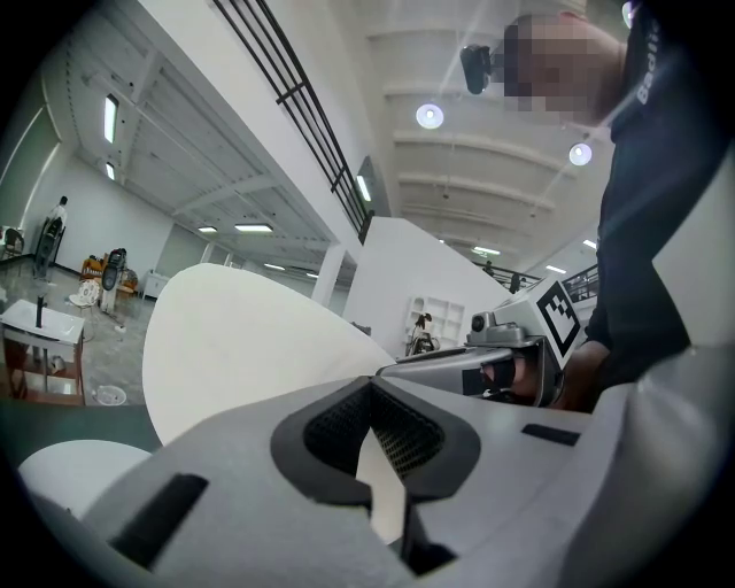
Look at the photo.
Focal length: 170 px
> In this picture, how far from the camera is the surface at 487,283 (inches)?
It's 119.5 inches away.
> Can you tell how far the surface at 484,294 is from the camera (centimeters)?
It's roughly 298.5 centimeters from the lens.
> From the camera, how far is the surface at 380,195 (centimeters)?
Roughly 493.7 centimeters.
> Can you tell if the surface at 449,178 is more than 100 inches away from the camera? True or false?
True
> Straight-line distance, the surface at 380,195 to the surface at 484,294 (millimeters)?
They're about 4053 millimeters apart.
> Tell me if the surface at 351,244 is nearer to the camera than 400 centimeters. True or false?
True
